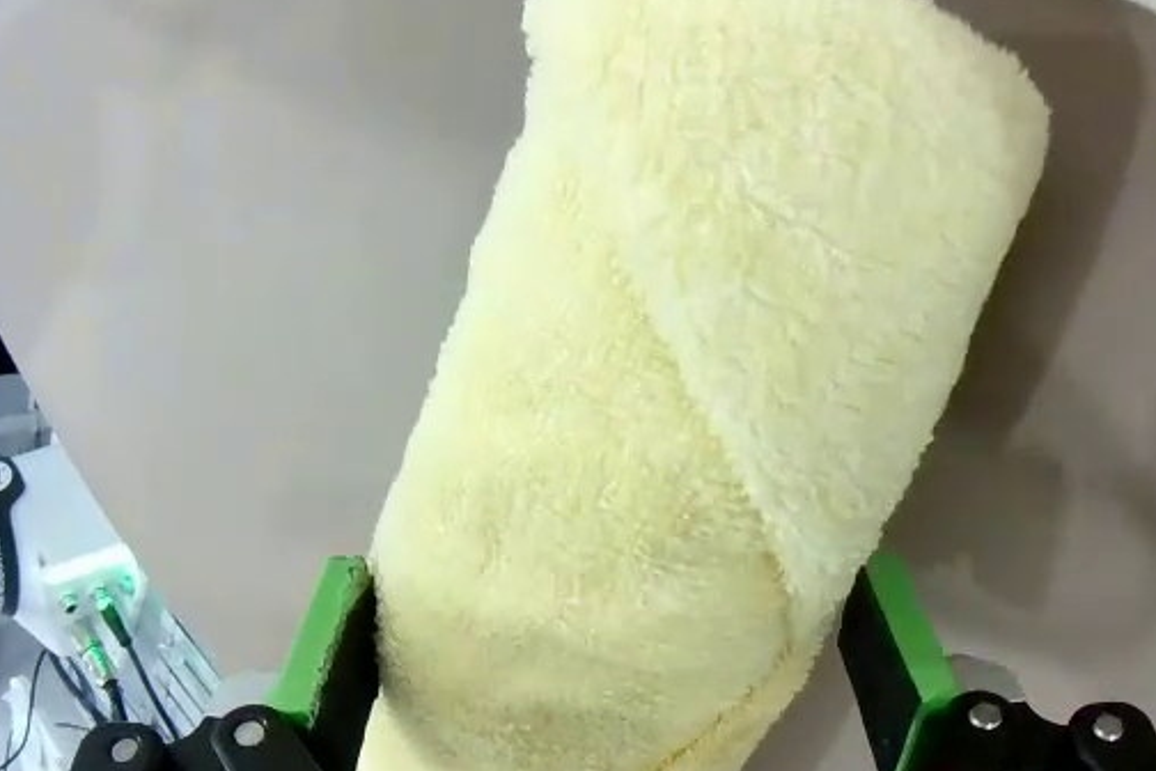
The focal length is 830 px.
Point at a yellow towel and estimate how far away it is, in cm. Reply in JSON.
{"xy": [771, 170], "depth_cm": 9.4}
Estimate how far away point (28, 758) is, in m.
0.775
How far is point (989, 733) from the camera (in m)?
0.090
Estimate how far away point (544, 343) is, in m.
0.105
